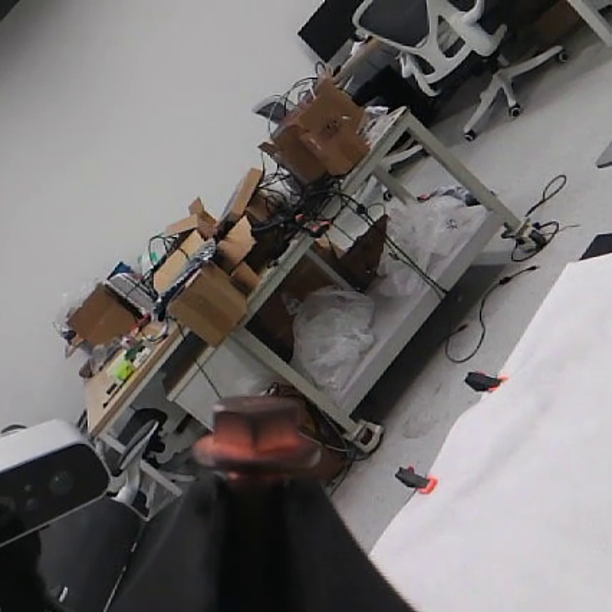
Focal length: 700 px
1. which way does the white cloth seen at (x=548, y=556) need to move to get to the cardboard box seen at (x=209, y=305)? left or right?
left
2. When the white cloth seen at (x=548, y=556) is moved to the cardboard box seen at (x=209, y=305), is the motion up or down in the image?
up
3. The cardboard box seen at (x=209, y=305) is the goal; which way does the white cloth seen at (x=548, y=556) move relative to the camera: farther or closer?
farther
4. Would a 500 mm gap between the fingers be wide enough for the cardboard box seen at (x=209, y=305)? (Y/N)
Y
